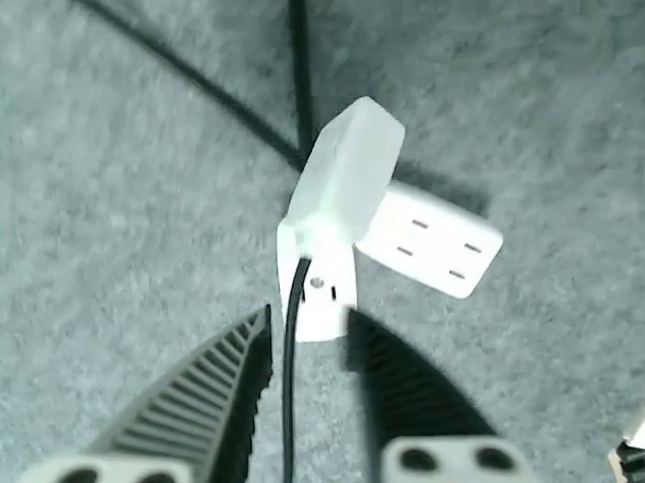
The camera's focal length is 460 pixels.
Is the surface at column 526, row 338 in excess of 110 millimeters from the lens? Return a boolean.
True

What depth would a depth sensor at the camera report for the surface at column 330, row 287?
~180 millimeters

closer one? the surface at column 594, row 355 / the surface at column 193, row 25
The surface at column 193, row 25

